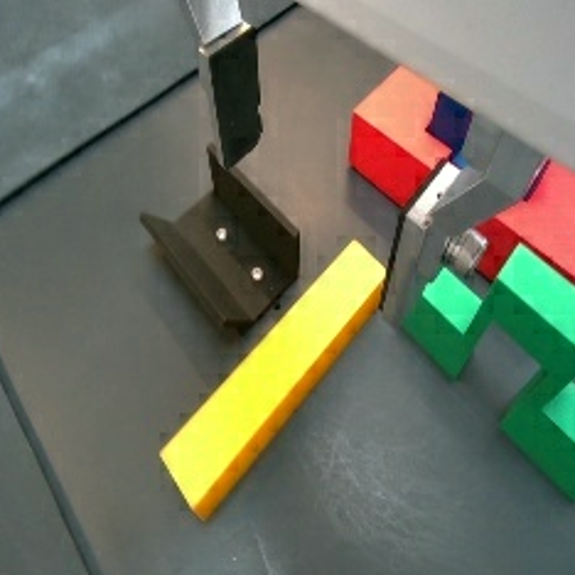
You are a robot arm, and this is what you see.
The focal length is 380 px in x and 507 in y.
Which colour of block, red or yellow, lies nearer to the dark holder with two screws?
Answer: Yellow
How far does the dark L-shaped fixture seen at (224, 251) lie from the point of view of this shot? Reply in plain English.
Answer: Close to 365 millimetres.
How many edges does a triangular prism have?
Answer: Nine edges
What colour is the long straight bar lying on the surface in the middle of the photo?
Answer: The long straight bar is yellow.
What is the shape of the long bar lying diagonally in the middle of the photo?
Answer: A long rectangular block
